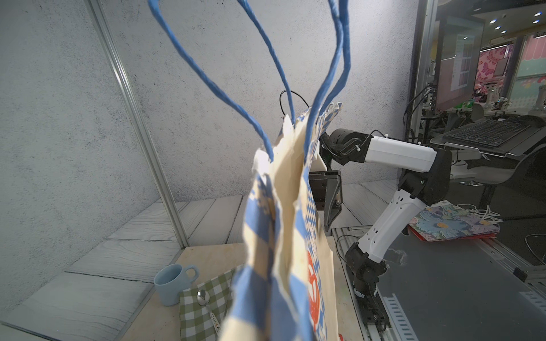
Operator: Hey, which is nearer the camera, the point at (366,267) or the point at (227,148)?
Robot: the point at (366,267)
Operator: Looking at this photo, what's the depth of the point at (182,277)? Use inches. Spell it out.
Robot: twenty-five inches
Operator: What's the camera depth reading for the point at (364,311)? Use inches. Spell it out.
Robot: twenty-one inches
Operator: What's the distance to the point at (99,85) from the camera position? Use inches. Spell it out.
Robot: twenty-three inches
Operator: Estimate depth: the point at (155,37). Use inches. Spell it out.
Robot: twenty-five inches
